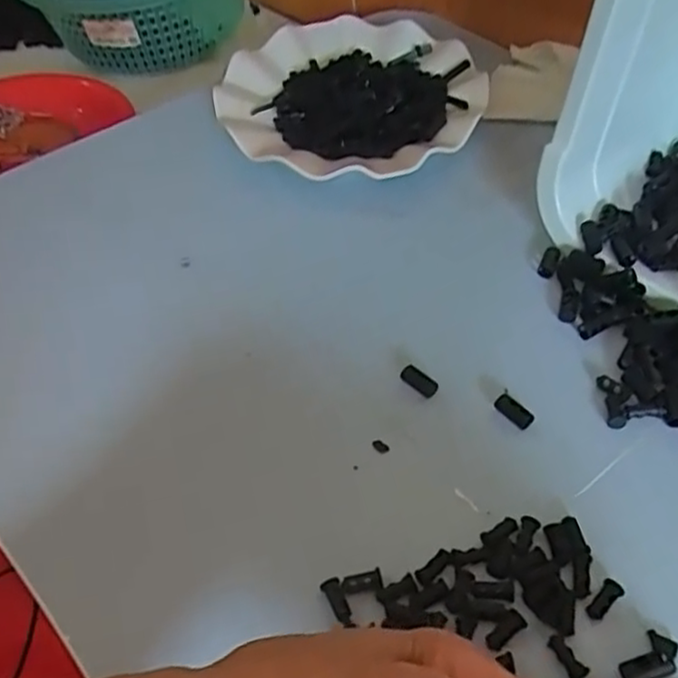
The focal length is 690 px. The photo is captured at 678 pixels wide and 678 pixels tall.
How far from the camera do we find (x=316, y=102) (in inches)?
18.36

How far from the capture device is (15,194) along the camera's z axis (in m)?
0.460

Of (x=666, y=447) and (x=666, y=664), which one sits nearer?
(x=666, y=664)

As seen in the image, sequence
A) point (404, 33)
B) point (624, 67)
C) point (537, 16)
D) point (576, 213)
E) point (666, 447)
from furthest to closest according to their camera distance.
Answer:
point (537, 16)
point (404, 33)
point (576, 213)
point (624, 67)
point (666, 447)

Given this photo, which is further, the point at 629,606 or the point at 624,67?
the point at 624,67

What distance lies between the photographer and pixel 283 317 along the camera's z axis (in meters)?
0.489

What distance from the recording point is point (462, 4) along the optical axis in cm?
54.9

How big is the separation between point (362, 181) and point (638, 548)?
252 millimetres

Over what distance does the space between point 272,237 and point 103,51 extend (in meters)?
0.367

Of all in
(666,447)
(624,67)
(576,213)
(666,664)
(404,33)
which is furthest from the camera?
(404,33)

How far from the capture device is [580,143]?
0.363 m

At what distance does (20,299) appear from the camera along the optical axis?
503 millimetres

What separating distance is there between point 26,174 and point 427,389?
312mm

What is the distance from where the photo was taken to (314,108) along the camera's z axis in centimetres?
46.1

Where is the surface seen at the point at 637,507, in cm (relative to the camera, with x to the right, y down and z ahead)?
(12.7, 7.2, 29.6)

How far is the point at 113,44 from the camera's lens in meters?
0.660

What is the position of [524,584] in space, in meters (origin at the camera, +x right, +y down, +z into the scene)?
(0.073, 0.097, 0.274)

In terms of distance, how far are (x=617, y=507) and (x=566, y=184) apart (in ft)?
0.559

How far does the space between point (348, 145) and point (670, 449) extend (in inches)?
10.14

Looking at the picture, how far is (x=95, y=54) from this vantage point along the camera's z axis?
699 millimetres

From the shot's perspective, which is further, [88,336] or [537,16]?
[537,16]

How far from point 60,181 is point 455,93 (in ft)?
0.887

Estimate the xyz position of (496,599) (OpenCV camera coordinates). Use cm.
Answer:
(6.2, 10.3, 27.4)
